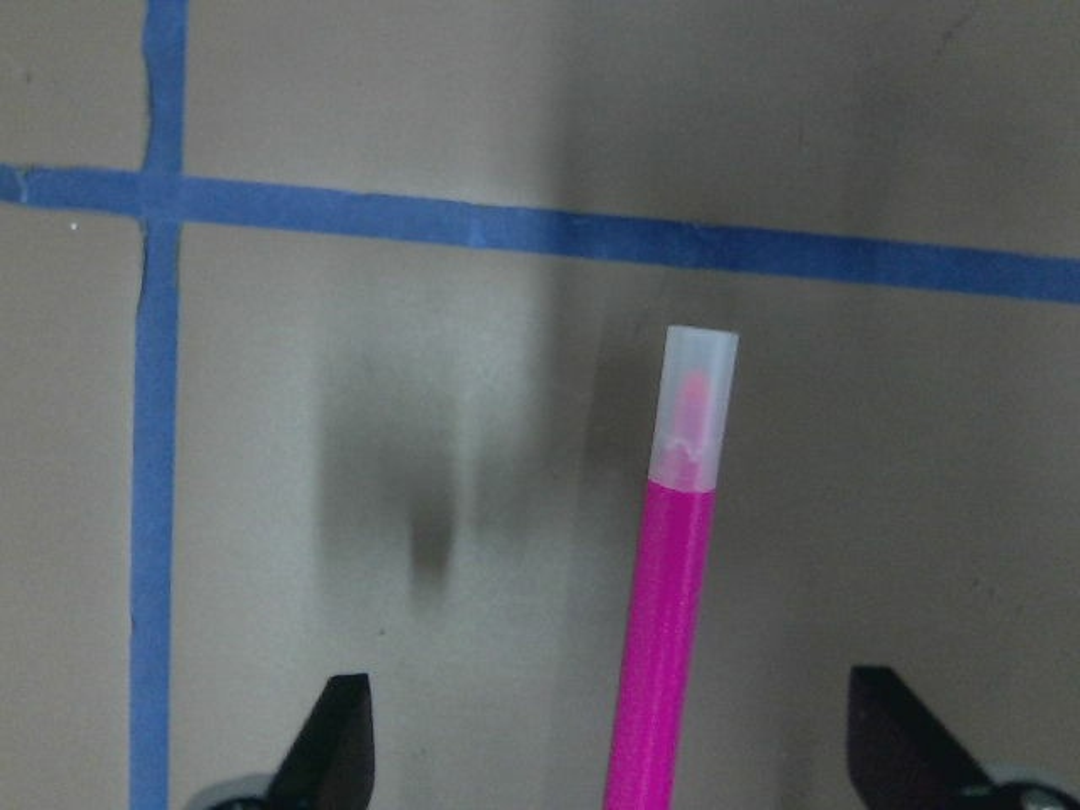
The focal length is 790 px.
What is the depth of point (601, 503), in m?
0.189
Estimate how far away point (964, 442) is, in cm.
18.5
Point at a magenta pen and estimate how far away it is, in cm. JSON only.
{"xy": [669, 643], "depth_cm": 18.8}
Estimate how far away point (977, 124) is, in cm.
17.1
